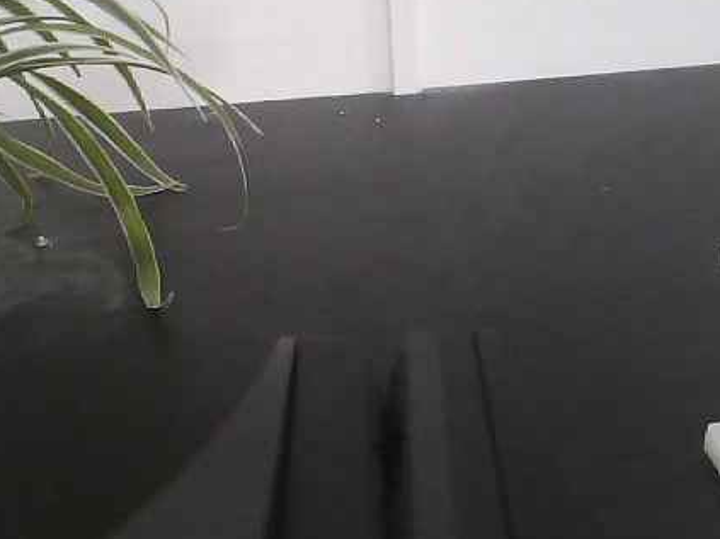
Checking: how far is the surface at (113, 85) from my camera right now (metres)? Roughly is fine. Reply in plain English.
The surface at (113, 85) lies at roughly 0.80 m from the camera.

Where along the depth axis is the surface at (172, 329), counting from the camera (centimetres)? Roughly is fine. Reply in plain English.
From the viewpoint of this photo, the surface at (172, 329) is 47 cm away.

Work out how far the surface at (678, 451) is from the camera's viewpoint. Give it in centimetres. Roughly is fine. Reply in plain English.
The range from the camera to the surface at (678, 451) is 36 cm.

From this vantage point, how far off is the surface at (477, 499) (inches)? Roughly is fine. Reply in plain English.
From the lens, the surface at (477, 499) is about 3 in away.

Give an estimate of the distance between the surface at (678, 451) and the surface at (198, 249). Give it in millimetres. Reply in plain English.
Taking depth into account, the surface at (678, 451) and the surface at (198, 249) are 316 mm apart.

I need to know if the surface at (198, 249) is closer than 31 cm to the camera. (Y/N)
N

